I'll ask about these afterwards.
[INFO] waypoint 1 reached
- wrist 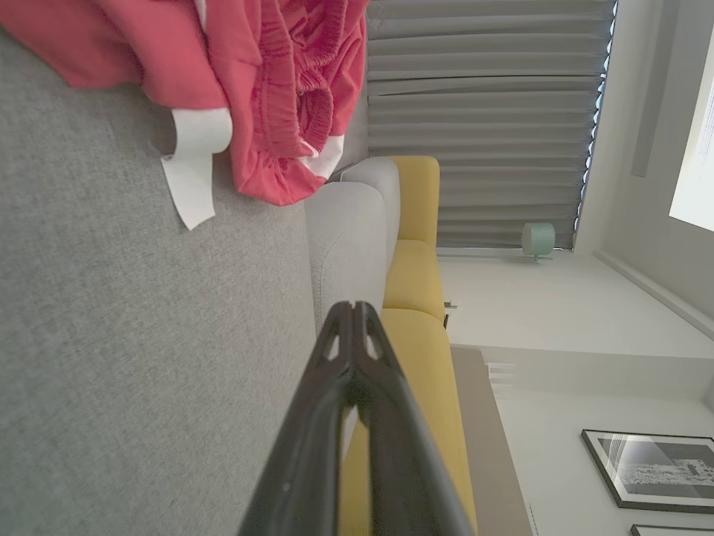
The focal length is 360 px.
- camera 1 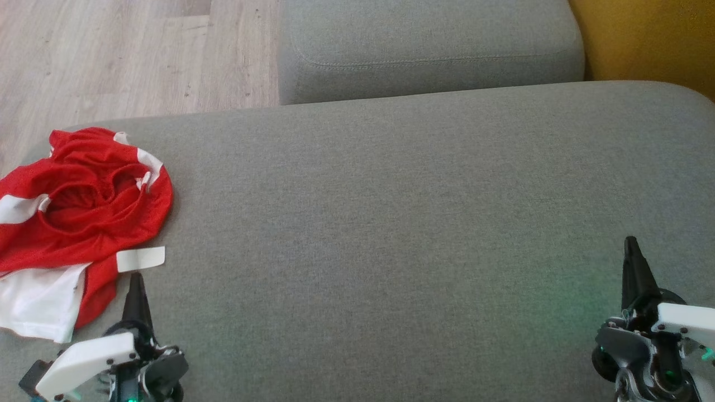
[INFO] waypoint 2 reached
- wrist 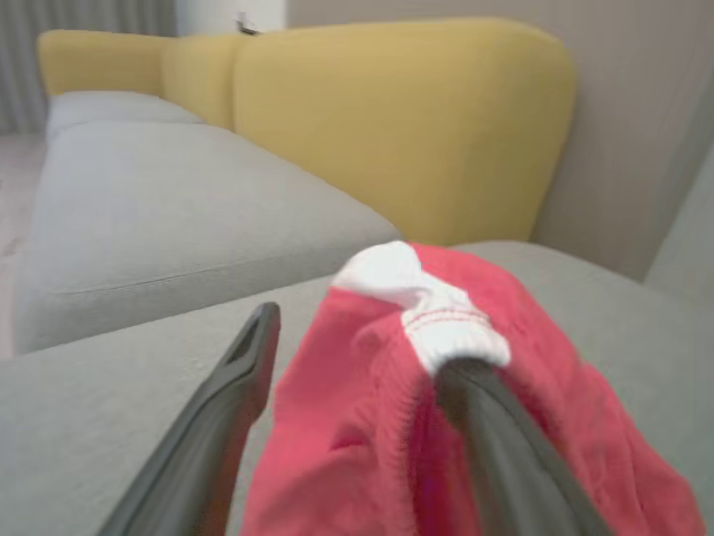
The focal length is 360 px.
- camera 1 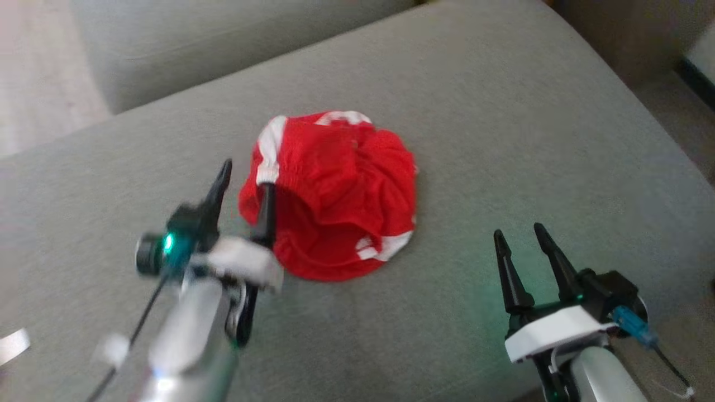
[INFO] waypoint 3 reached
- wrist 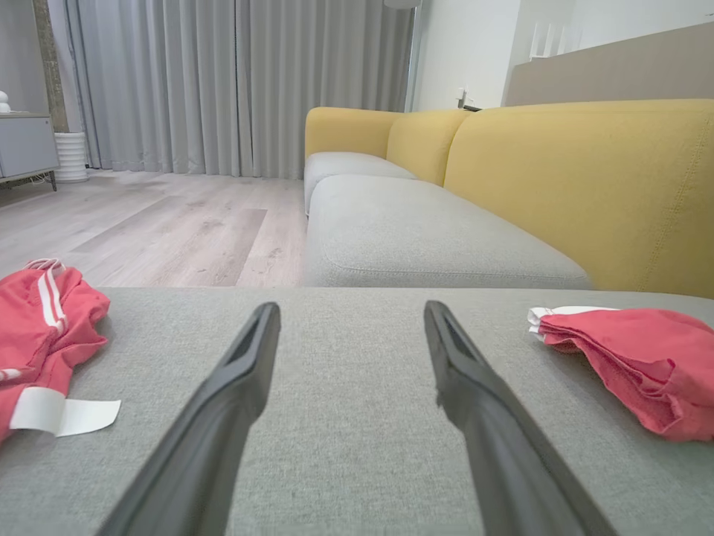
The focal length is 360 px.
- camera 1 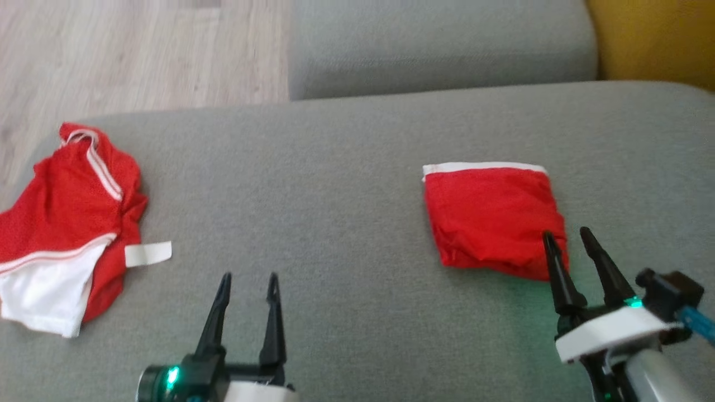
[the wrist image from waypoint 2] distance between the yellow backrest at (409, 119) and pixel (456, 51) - 12.9 cm
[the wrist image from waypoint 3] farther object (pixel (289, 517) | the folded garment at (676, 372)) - The folded garment at (676, 372)
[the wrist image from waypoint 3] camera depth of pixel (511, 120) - 121.0 cm
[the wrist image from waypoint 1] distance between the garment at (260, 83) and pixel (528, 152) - 380.4 cm
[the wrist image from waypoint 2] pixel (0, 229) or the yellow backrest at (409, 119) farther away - Pixel (0, 229)
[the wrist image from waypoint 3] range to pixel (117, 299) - 39.0 cm
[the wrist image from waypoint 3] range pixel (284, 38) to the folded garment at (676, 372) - 379.8 cm
